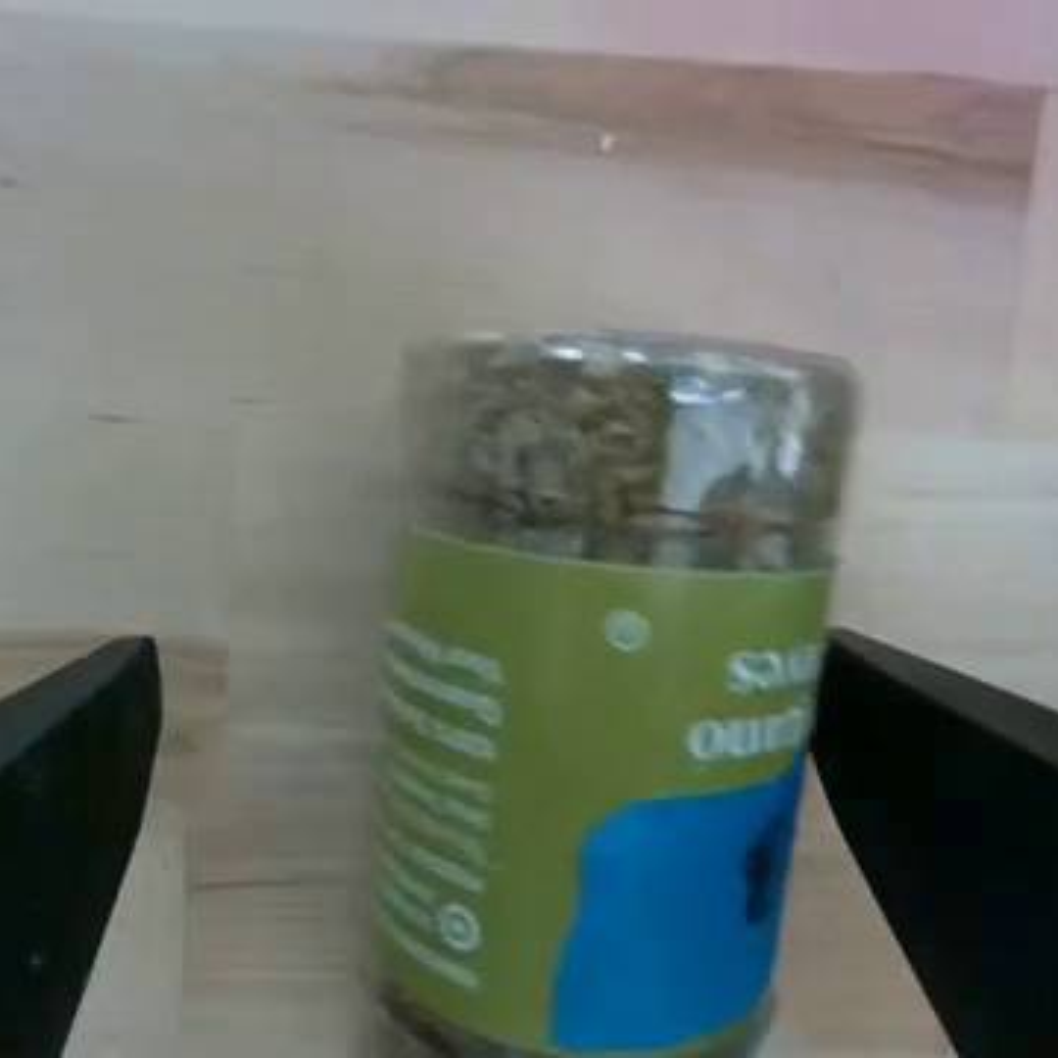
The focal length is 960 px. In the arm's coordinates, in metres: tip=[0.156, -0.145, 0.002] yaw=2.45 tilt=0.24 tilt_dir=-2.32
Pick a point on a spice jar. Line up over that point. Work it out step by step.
Spice jar: at (621, 692)
Where the gripper would land: (504, 683)
Offset right in the image: about 0.008 m
Offset up in the image: about 0.006 m
Image right, in the arm's axes = (cos(yaw), sin(yaw)) = (cos(2.45), sin(2.45)) = (-0.770, 0.638)
Image up, in the arm's axes = (-sin(yaw), cos(yaw)) = (-0.638, -0.770)
Move = offset right * image right + offset up * image up = 0.008 * (-0.770, 0.638) + 0.006 * (-0.638, -0.770) = (-0.010, 0.000) m
Goal = tip + move = (0.156, -0.145) + (-0.010, 0.000) = (0.146, -0.145) m
Length of the move = sqrt((-0.010)^2 + 0.000^2) = 0.010 m
Already lined up (within 0.02 m)? 0.010 < 0.02, so yes
